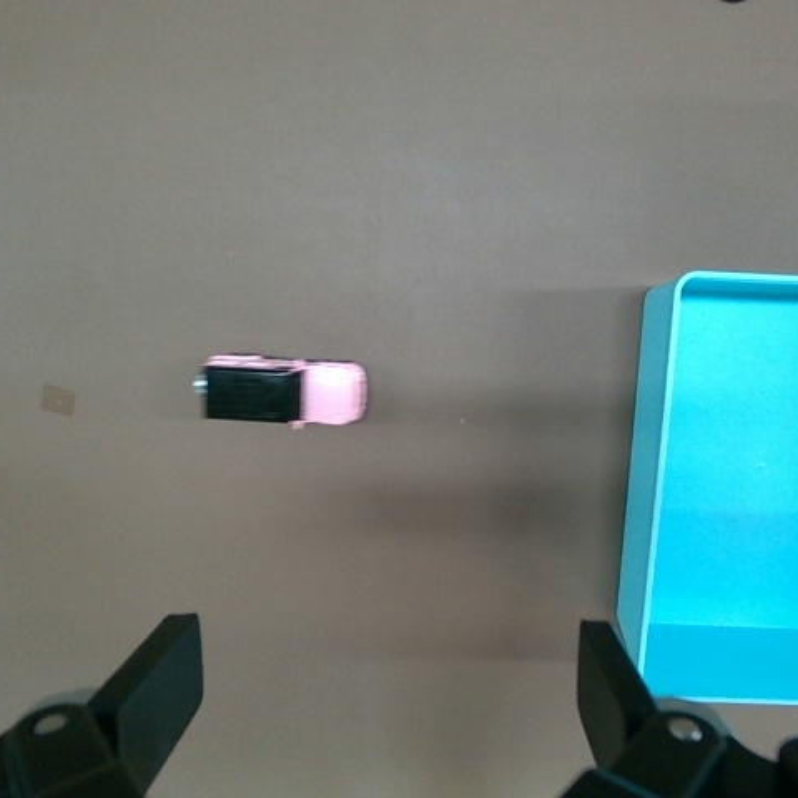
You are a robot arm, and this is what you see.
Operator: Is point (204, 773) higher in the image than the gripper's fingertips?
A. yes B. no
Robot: B.
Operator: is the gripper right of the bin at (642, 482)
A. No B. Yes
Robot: A.
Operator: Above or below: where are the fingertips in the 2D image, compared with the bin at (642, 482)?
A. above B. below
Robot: B.
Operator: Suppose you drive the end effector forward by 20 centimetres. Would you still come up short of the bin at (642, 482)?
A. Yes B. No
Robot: A.
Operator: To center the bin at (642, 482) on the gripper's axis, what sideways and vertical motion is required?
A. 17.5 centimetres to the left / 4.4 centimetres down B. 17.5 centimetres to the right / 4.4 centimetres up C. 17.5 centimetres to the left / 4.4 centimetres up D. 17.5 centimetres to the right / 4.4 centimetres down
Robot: D.
